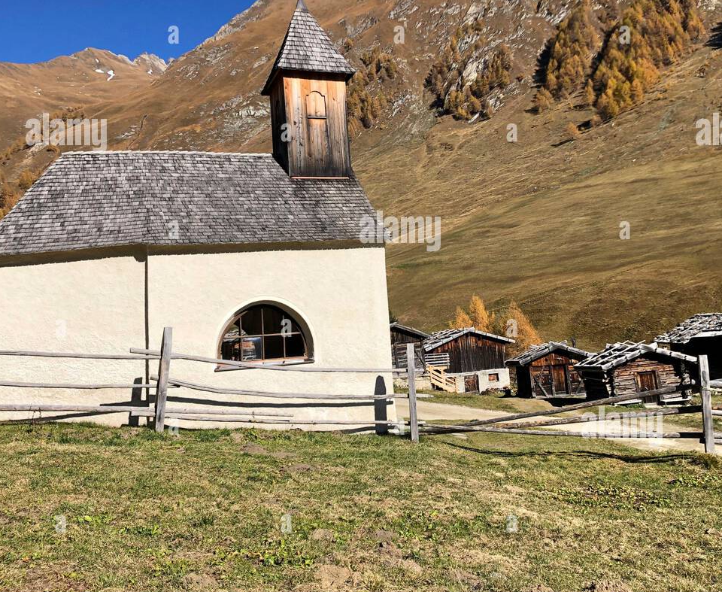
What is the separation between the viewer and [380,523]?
7.82m

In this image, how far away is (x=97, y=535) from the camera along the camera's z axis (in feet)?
22.4

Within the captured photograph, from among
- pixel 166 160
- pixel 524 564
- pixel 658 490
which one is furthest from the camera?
pixel 166 160

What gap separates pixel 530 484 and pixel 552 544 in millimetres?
2882

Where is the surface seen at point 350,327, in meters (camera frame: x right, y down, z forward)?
(-0.25, 0.80, 16.46)

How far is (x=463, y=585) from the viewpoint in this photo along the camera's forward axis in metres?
6.02

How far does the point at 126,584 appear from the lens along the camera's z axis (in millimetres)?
5705

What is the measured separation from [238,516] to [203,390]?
24.1ft

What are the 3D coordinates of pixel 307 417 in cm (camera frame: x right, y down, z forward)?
(-125, 288, 1556)

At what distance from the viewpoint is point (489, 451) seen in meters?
13.1

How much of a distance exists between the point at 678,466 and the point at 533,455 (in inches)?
104

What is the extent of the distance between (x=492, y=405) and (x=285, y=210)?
15806 millimetres

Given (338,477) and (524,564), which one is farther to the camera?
(338,477)

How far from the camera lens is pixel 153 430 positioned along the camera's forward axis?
529 inches

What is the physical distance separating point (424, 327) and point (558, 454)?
57179 millimetres

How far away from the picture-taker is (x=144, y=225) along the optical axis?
15.6 meters

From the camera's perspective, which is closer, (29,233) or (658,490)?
(658,490)

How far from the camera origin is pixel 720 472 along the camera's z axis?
1033 centimetres

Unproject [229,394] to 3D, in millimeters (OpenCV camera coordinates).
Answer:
(-3004, 2243, 14989)

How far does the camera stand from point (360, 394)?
16161 millimetres

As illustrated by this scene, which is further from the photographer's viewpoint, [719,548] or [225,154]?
[225,154]

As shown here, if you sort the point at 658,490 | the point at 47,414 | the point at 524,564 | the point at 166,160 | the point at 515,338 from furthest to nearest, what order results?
the point at 515,338 → the point at 166,160 → the point at 47,414 → the point at 658,490 → the point at 524,564

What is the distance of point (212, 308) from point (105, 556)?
9621 mm
